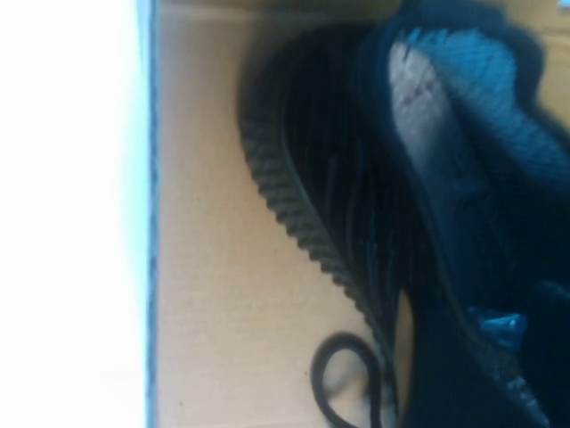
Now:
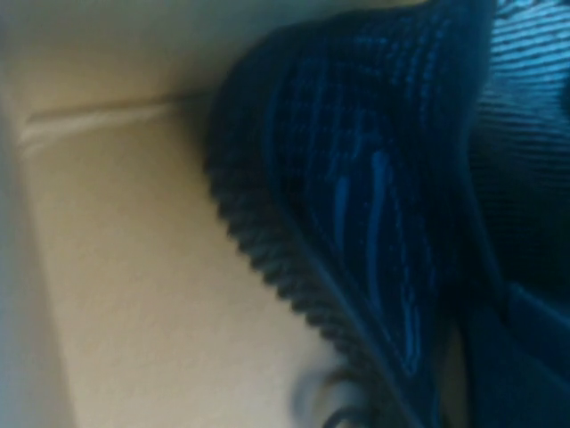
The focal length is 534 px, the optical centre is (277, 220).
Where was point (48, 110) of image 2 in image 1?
out of view
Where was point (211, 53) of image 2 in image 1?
out of view
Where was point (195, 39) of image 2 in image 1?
out of view
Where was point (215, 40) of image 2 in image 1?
out of view
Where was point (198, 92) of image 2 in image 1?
out of view
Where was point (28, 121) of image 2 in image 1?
out of view
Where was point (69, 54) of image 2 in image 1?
out of view
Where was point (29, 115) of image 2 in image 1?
out of view
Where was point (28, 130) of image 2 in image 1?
out of view
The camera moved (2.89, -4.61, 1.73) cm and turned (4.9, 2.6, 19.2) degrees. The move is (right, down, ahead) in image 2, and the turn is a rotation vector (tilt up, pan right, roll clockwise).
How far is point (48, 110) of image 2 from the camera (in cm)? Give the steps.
In image 1: out of view, so can't triangulate
Depth ~ 20.2 cm
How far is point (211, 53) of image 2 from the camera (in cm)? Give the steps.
In image 1: out of view, so can't triangulate
Depth ~ 22.3 cm
